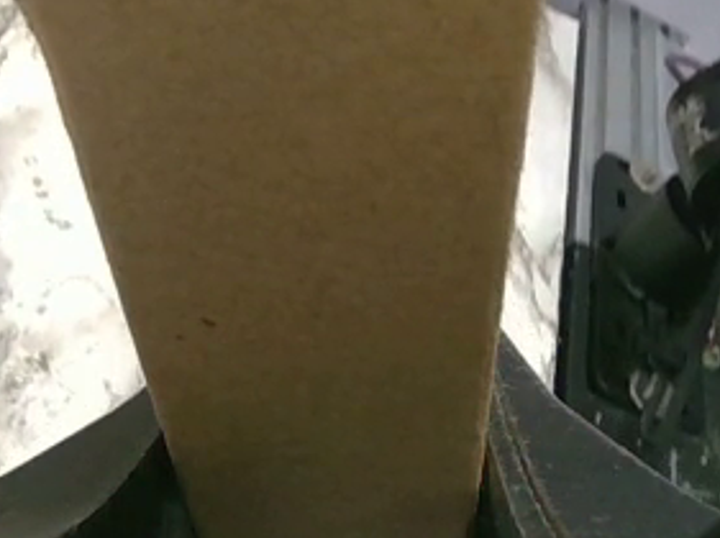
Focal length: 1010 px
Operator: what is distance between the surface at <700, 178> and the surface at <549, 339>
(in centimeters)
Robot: 11.5 centimetres
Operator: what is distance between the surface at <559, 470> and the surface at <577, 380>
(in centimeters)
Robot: 44.3 centimetres
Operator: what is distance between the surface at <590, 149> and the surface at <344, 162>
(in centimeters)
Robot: 61.6 centimetres
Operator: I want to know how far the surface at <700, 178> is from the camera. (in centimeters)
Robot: 48.8 centimetres
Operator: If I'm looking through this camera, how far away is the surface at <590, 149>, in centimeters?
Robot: 65.6 centimetres
